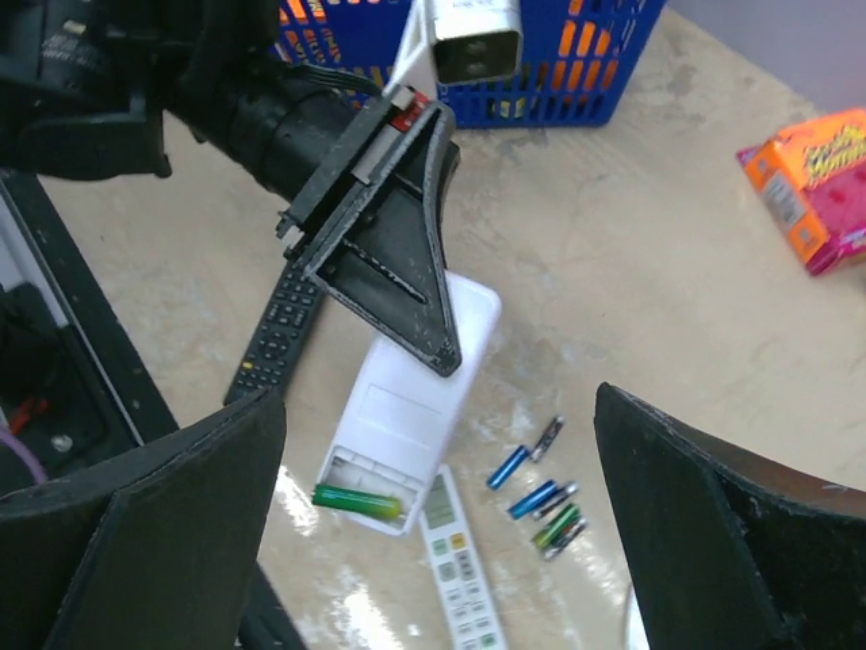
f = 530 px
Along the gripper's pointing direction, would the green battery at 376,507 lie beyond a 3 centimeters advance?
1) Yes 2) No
2)
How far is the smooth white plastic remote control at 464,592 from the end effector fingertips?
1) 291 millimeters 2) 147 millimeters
1)
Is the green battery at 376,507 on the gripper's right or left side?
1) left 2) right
1)
